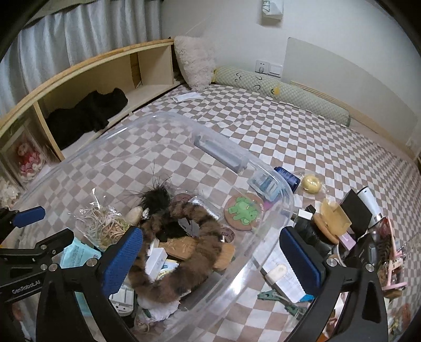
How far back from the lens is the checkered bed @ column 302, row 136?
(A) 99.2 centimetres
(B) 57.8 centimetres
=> B
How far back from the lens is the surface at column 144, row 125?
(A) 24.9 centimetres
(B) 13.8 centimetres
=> A
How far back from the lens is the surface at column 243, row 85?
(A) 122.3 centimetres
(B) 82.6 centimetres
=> B
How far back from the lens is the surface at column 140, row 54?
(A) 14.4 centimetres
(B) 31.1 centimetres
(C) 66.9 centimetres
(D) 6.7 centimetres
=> C
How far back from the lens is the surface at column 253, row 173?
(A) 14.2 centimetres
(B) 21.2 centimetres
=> B
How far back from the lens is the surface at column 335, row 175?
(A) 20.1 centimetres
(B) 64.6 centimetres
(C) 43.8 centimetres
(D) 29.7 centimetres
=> C
